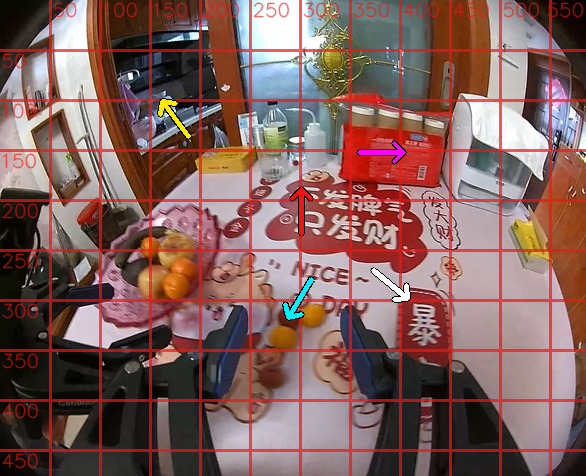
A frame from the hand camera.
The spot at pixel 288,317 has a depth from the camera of 0.292 m.
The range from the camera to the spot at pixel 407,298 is 0.319 m.
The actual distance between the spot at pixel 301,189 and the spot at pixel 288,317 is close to 0.351 m.
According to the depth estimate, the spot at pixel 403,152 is 0.468 m from the camera.
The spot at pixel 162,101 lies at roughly 1.198 m from the camera.
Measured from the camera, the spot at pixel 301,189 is 0.543 m away.
